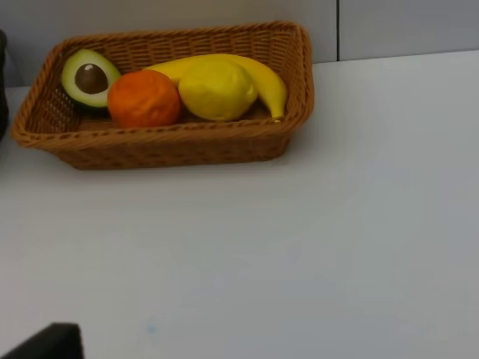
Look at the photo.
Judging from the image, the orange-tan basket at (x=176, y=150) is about 296 mm long.
